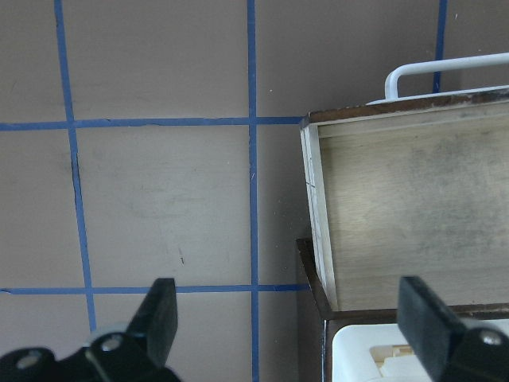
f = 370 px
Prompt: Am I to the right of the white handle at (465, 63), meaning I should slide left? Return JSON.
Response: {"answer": false}

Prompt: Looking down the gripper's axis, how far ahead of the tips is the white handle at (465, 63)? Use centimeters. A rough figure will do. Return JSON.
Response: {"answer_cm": 21}

